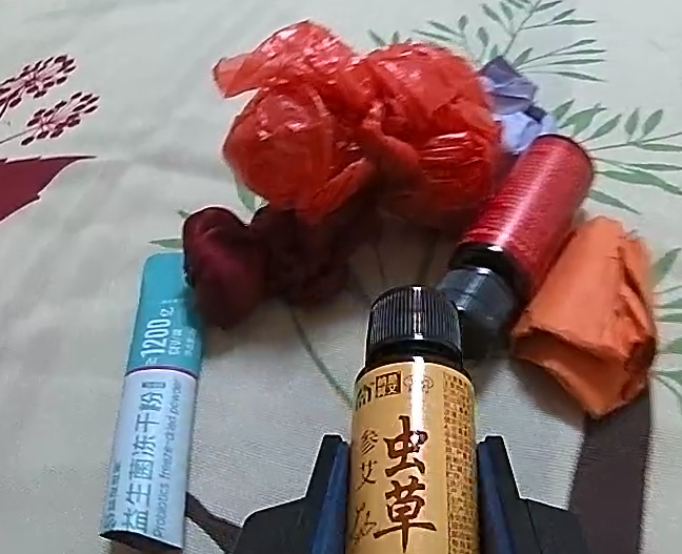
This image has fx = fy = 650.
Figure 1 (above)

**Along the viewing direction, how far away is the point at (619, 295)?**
about 14.6cm

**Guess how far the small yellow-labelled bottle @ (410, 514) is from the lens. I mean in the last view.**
about 9.9cm

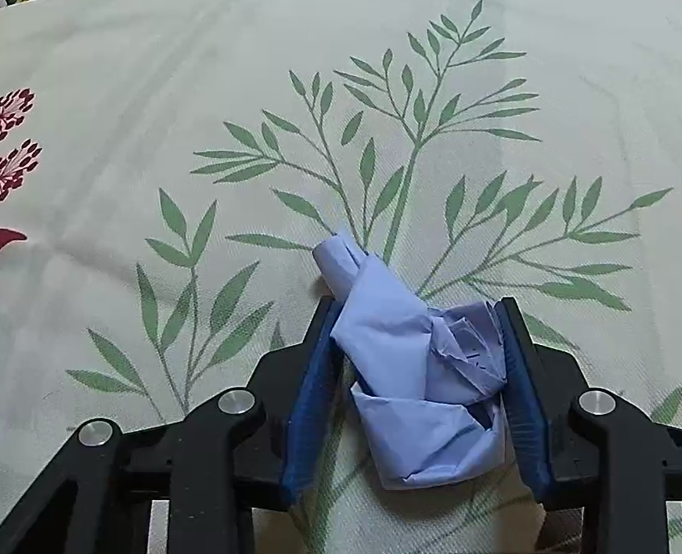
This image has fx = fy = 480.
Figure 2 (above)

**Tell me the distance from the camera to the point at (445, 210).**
about 15.4cm

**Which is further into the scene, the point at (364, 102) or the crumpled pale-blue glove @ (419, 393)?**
the point at (364, 102)

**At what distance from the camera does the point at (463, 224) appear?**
about 15.0cm

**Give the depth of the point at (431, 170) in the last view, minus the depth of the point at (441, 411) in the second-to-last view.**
5.2cm

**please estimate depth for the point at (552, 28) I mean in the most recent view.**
about 20.6cm

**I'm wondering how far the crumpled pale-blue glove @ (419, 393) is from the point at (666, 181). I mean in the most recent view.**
about 12.7cm

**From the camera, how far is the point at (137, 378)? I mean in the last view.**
about 13.6cm

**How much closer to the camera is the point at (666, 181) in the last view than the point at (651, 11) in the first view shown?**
14.2cm

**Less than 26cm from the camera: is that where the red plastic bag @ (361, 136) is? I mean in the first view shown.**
yes

